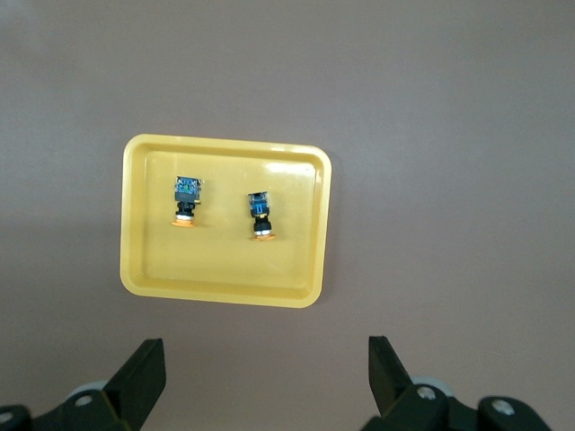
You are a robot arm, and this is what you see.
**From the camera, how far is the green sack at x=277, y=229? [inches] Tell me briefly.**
I don't see any green sack in this image.

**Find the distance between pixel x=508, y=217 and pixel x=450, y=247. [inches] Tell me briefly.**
I get 4.2 in.

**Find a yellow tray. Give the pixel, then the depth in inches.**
x=225, y=270, 23.4 in

